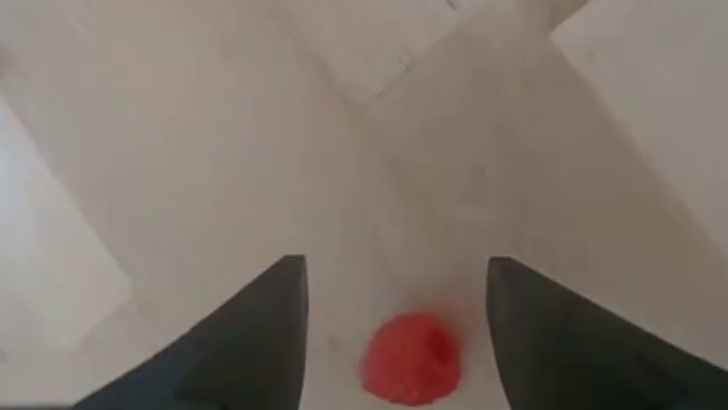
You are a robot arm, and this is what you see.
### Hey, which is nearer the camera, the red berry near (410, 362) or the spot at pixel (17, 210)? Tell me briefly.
That's the red berry near (410, 362).

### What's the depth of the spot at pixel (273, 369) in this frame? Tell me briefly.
2.7 in from the camera.

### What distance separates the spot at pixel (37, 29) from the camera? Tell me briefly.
Approximately 6.6 in.

